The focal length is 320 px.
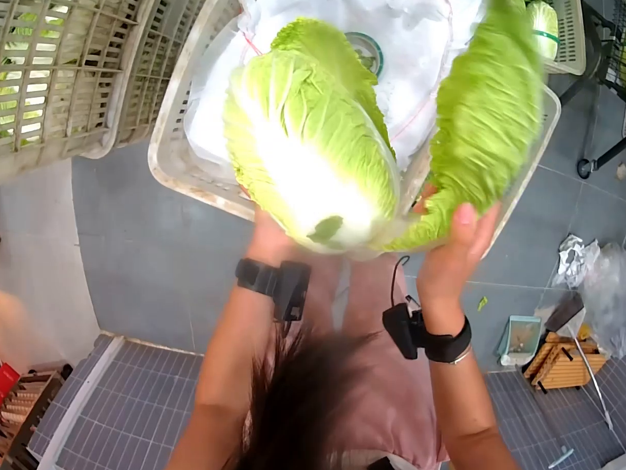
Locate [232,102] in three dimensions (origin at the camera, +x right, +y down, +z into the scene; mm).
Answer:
(-76, -122, 267)

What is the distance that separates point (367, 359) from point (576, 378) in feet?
6.460

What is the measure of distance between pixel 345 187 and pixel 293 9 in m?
0.340

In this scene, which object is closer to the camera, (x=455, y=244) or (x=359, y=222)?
(x=455, y=244)

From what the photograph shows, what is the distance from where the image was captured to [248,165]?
278mm

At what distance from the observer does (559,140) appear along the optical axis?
1117mm

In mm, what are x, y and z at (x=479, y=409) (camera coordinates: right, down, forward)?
(193, 207, 294)

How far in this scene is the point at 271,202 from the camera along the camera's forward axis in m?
0.291

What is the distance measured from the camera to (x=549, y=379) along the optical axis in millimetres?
1407

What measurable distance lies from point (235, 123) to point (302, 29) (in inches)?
5.95

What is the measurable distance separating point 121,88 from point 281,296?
0.422m

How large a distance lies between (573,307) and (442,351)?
5.476ft

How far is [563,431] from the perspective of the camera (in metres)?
1.085

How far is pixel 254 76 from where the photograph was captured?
247mm

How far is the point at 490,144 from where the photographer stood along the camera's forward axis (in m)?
0.166

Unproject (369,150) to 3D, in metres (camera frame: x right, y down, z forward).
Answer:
(0.046, -0.070, 0.252)

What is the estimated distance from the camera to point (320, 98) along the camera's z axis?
23.5cm

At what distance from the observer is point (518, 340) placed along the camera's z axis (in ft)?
4.934

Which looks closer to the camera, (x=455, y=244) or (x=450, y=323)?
(x=455, y=244)

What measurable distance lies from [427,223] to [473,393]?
0.222 metres
